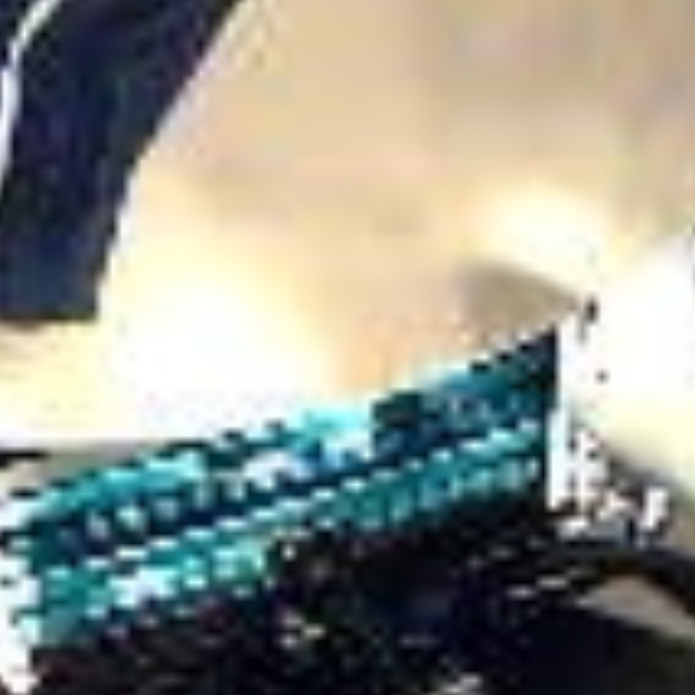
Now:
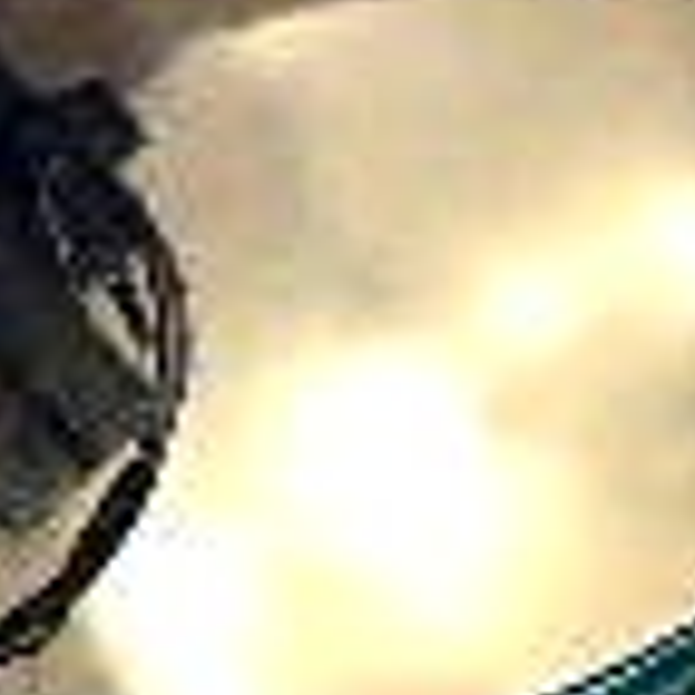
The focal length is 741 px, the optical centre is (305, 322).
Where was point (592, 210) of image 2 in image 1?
[311, 72]
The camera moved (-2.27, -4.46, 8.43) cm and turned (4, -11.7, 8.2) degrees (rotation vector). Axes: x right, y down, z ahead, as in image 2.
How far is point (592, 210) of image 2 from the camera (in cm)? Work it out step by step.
In image 1: (311, 72)
Lens distortion: too large to triangulate
Depth ≈ 15.6 cm
